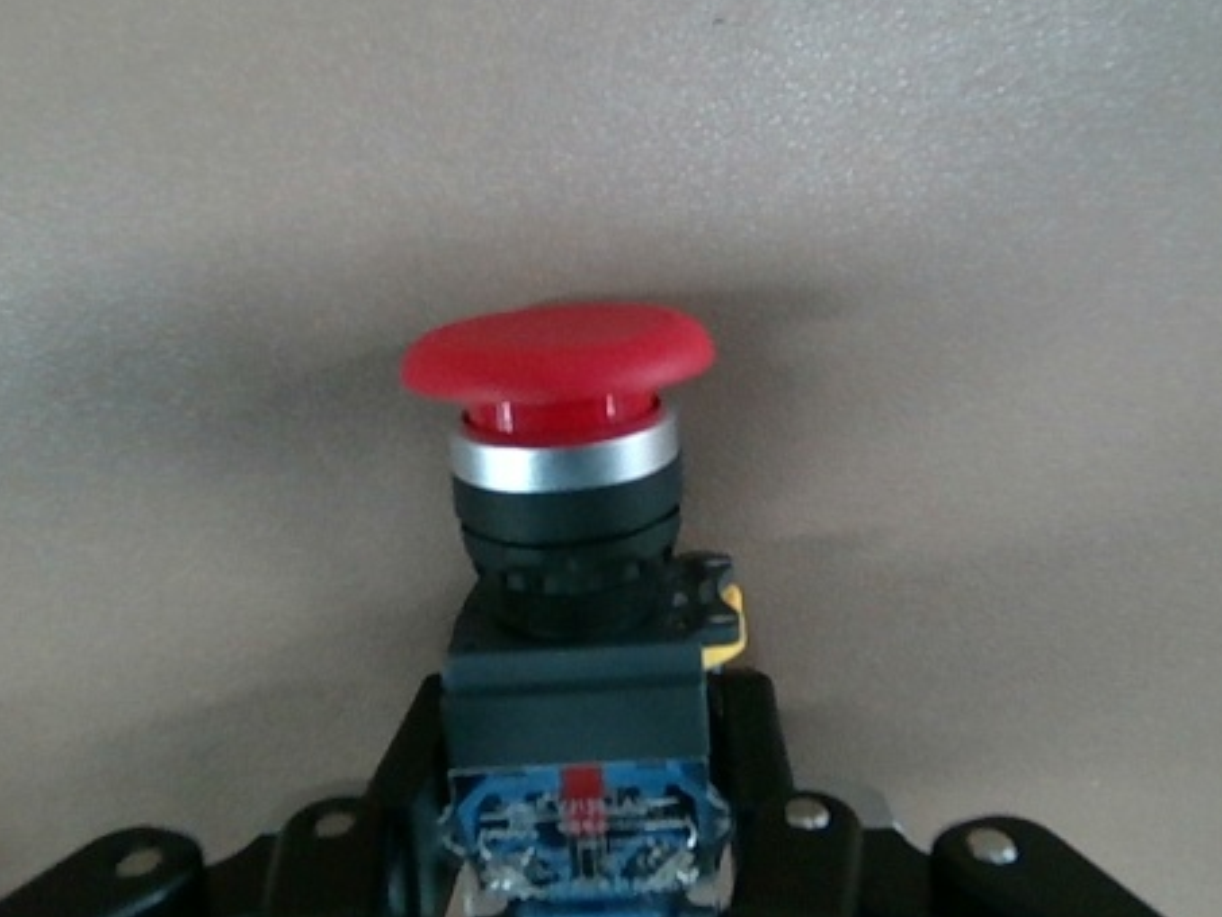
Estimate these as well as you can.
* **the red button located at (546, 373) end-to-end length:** 37 millimetres
